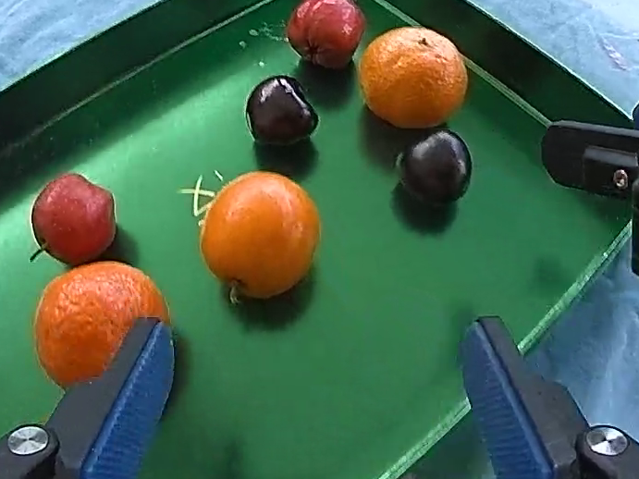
A sideways reach starts at the big mandarin at [91, 306] and ends at the orange at [414, 80]. Which image direction is that, right or left? Answer: right
For an arm entering from the left edge of the camera's view, which of the orange at [414, 80] or the big mandarin at [91, 306] is first in line? Answer: the big mandarin
